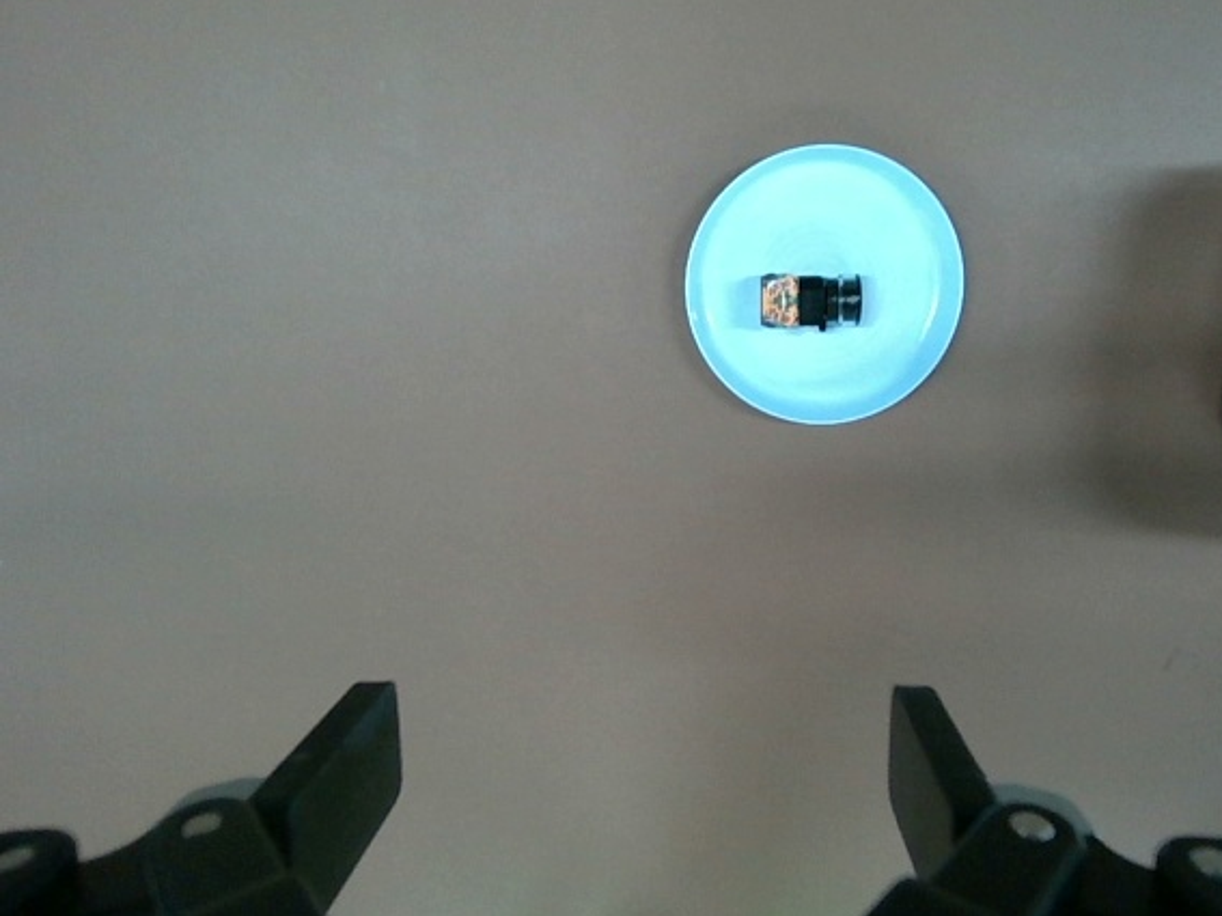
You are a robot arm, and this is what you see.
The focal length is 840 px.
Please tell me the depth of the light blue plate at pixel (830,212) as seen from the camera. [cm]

~56.3 centimetres

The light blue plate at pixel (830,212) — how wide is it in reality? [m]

~0.186 metres

